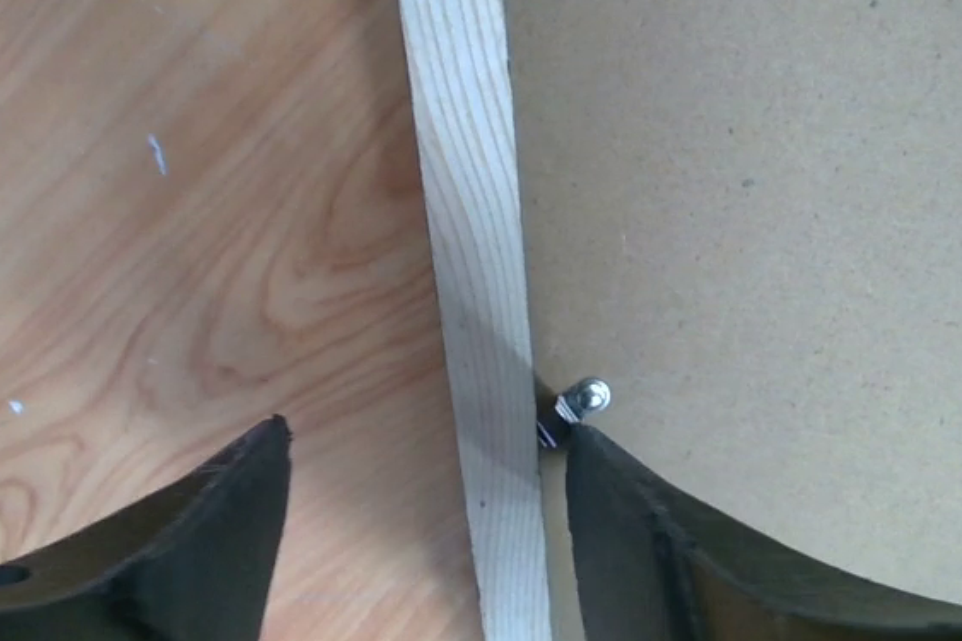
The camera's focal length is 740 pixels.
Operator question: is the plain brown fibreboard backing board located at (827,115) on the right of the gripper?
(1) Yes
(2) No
1
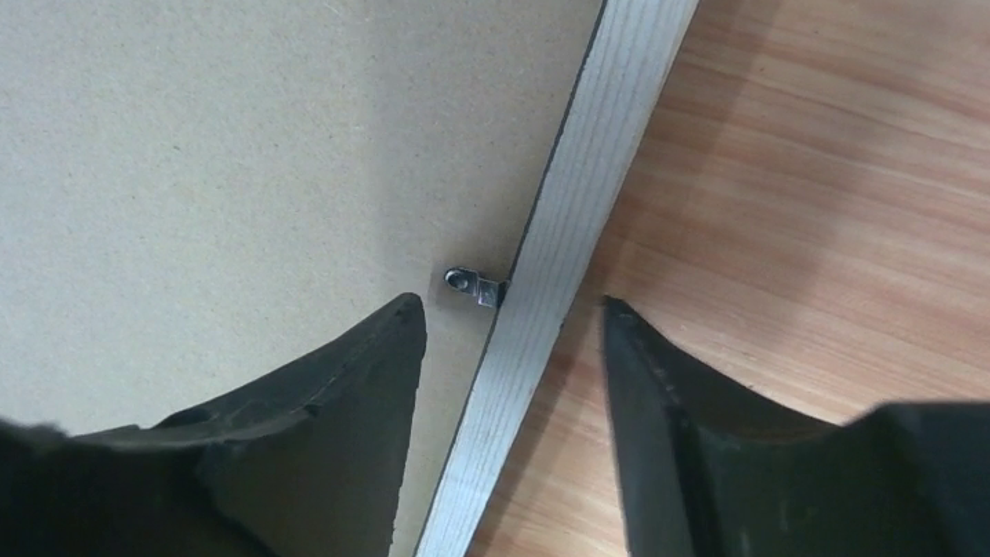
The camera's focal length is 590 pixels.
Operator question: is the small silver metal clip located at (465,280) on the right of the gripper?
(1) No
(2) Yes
1
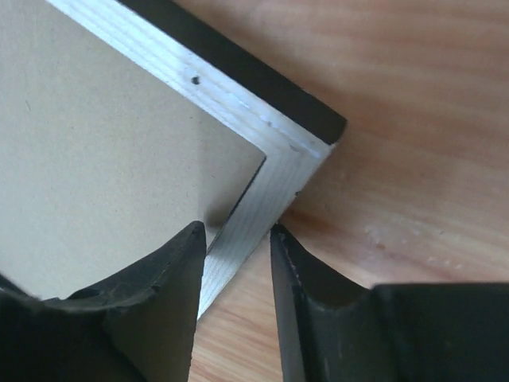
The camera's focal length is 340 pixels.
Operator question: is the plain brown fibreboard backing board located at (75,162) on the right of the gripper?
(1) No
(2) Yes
1
